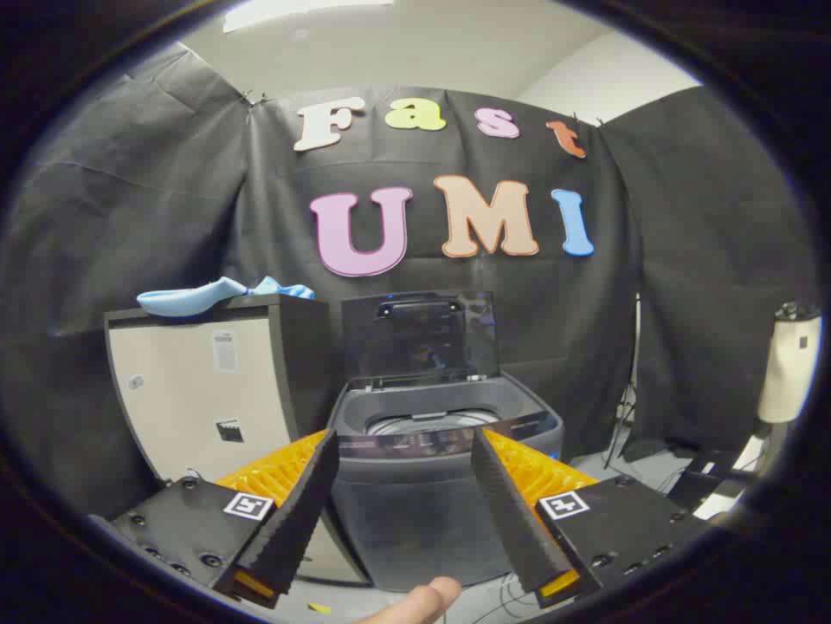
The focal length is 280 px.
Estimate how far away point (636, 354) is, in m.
0.93
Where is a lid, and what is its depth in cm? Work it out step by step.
Pixel: (420, 334)
Opposite edges: (345, 343), (495, 332)
Size in pixels = sqrt((495 - 345)^2 + (343 - 332)^2) = 150 px
Real size: about 33.7 cm
Depth = focal length * real size / size in pixels = 280 * 33.7 / 150 = 62.9 cm
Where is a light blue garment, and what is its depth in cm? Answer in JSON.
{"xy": [189, 302], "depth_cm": 26.0}
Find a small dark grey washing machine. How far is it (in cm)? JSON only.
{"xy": [428, 391], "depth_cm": 60.2}
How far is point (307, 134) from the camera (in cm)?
72.2
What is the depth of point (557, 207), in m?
0.83
